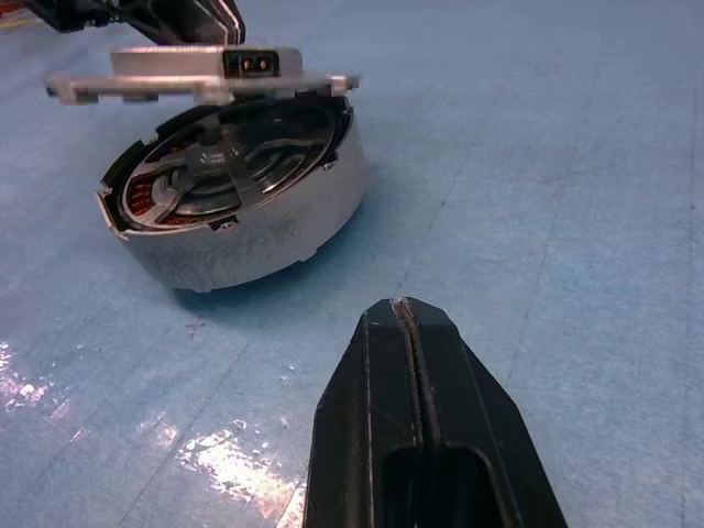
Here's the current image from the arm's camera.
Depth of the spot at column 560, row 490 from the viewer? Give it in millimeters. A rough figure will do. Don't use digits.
ninety-one millimetres
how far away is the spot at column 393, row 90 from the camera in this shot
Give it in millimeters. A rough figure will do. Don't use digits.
two hundred thirty-four millimetres
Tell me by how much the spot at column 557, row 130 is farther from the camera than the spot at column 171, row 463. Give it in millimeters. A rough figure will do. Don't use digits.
sixty-one millimetres
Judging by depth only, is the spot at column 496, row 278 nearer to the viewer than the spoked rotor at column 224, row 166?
yes
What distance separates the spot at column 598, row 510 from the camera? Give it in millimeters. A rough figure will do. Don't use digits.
eighty-seven millimetres
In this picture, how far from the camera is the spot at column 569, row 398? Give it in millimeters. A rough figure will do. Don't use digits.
one hundred three millimetres
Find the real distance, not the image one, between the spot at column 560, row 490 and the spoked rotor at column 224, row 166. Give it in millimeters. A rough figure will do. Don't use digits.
one hundred thirty-six millimetres
